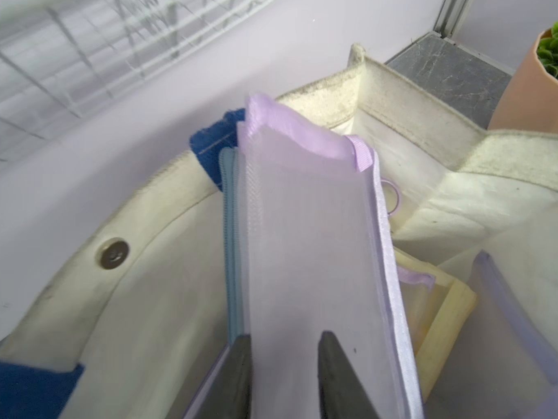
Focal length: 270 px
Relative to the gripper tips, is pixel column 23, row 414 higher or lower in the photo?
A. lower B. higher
A.
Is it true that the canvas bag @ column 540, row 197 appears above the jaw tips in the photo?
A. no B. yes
B.
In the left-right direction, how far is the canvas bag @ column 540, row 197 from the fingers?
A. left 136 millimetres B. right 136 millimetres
B.
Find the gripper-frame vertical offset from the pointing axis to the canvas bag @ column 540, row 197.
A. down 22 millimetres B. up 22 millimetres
B.
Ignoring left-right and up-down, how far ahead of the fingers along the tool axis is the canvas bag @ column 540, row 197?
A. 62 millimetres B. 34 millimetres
A.
